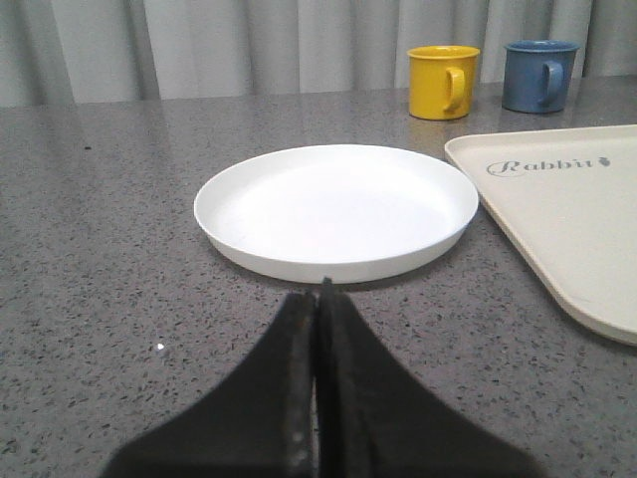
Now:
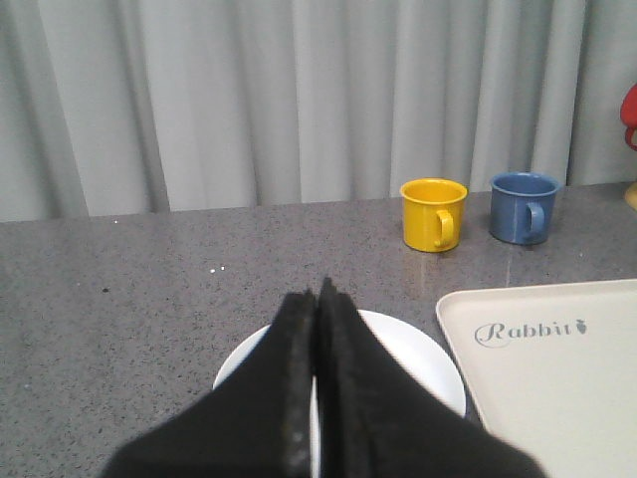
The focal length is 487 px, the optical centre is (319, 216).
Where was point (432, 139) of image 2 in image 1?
[441, 22]
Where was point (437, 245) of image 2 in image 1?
[446, 109]
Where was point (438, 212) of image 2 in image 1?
[448, 69]
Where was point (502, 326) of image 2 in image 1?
[517, 162]
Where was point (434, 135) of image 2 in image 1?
[443, 17]
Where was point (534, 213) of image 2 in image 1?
[553, 70]
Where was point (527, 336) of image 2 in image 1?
[544, 169]
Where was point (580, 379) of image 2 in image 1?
[606, 193]
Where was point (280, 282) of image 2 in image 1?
[275, 142]
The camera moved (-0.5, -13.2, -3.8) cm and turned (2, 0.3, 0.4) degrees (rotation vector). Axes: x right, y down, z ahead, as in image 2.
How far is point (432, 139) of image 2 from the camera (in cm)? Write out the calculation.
Match in image 1: (441, 22)
Lens distortion: small
Without the rotation = (441, 22) rotated by (-2, -0.3, -0.4) degrees = (435, 41)
Disparity in y = 41 - 139 = -98 px
Pixels from centre = 41 - 216 = -175 px
Depth = (focal length * move down - pixels from centre * move ahead) / disparity = (487 * (-13.2) - (-175) * (-3.8)) / (-98) = (-6428.4 - 665) / (-98) = -7093.4 / (-98) = 72.4 cm
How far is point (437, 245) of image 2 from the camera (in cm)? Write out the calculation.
Match in image 1: (446, 109)
Lens distortion: small
Without the rotation = (446, 109) rotated by (-2, -0.3, -0.4) degrees = (442, 126)
Disparity in y = 126 - 245 = -119 px
Pixels from centre = 126 - 216 = -90 px
Depth = (focal length * move down - pixels from centre * move ahead) / disparity = (487 * (-13.2) - (-90) * (-3.8)) / (-119) = (-6428.4 - 342) / (-119) = -6770.4 / (-119) = 56.9 cm
